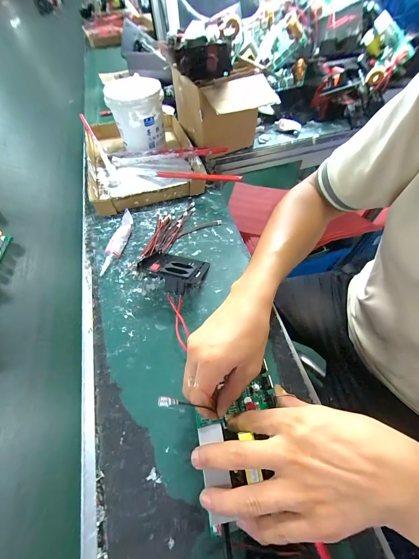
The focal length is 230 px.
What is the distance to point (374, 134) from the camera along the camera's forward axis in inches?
10.26

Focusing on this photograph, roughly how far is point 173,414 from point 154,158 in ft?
1.693

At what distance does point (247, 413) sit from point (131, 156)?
58.4 centimetres

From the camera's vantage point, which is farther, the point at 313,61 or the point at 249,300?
the point at 313,61

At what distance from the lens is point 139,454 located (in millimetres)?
261

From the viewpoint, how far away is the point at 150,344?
0.324 m

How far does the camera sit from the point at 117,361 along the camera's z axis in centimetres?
31.4

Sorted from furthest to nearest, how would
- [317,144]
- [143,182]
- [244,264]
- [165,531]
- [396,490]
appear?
[317,144]
[143,182]
[244,264]
[165,531]
[396,490]

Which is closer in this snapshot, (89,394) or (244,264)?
(89,394)

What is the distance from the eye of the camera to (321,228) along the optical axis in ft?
1.087

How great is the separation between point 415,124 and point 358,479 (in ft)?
1.015

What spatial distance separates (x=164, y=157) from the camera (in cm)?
52.7

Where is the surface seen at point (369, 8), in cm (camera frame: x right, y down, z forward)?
(40.7, -69.0, 58.4)

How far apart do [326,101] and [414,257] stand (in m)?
0.554

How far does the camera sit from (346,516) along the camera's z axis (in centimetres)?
15.9

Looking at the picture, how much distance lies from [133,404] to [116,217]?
343 mm

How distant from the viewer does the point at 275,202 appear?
1077 mm

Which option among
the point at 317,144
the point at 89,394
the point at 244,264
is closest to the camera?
the point at 89,394

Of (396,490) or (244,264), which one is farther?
(244,264)

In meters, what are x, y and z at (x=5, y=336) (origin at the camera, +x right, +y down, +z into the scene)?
(-0.361, 0.101, 0.405)

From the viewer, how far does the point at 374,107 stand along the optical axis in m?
0.560

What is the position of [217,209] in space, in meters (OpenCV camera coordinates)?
(0.017, -0.142, 0.462)

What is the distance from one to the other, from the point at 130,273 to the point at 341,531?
1.210ft
